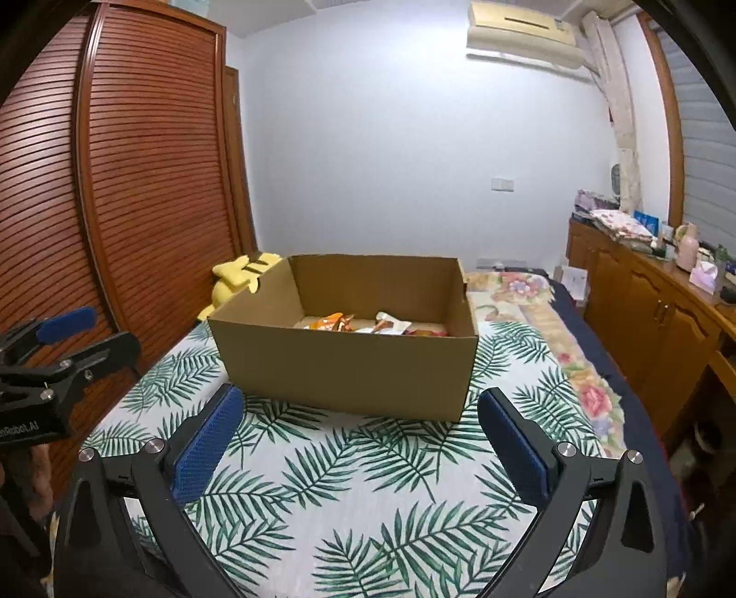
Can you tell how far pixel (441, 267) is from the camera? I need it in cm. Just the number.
45.1
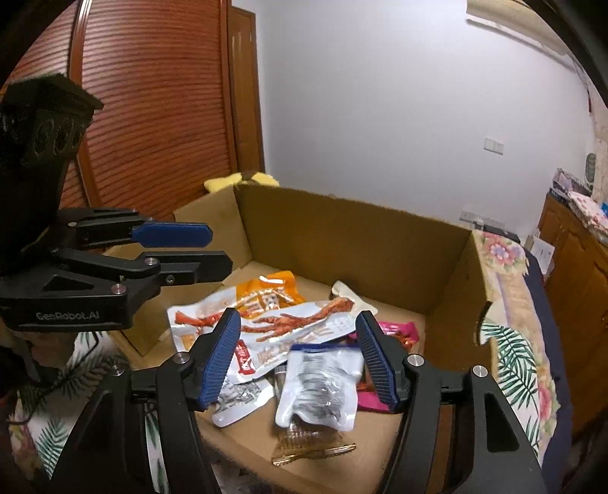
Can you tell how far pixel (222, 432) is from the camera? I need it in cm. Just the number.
15.1
